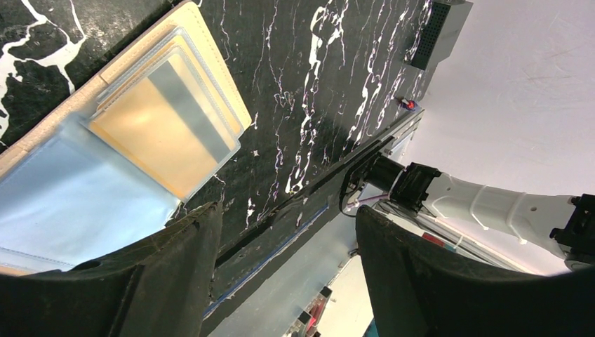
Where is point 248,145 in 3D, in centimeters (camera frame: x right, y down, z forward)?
(-3.7, -2.2, 25.8)

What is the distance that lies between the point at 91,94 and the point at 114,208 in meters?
0.067

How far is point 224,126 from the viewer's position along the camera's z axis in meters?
0.200

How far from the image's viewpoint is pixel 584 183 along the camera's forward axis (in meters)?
0.624

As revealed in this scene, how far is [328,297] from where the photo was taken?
0.895 metres

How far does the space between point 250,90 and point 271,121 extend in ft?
0.157

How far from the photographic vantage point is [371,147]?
57.2 centimetres

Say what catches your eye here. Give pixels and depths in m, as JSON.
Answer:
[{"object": "card holder", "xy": [105, 161], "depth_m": 0.152}]

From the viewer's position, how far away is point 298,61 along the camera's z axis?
255mm

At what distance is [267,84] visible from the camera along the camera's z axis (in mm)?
238

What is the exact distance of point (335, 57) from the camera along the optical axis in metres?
0.302

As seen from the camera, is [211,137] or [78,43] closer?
[78,43]

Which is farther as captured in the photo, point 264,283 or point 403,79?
point 403,79

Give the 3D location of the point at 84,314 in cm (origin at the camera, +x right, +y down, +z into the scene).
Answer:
(-3.7, 2.6, 5.4)

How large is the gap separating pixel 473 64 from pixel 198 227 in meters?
0.745

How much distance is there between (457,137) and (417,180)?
0.944 ft

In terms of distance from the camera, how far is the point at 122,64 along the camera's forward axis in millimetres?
138

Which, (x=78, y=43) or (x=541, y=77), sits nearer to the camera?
(x=78, y=43)
